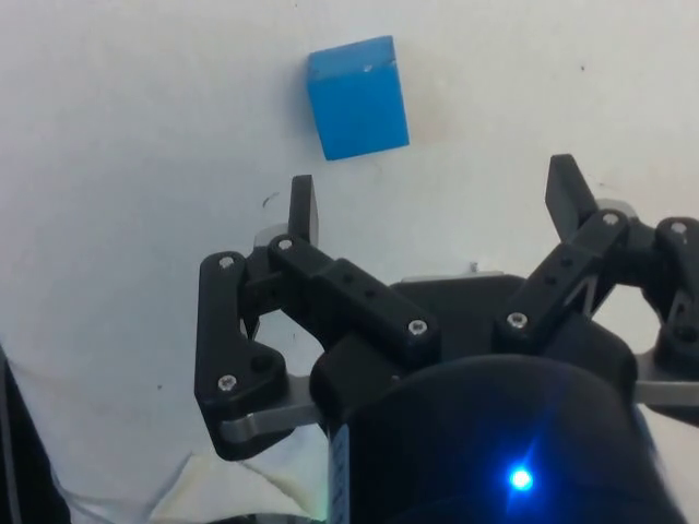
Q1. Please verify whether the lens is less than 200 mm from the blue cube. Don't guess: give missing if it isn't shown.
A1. no

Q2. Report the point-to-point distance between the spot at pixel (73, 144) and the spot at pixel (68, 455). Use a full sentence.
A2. The spot at pixel (73, 144) and the spot at pixel (68, 455) sit about 327 mm from each other.

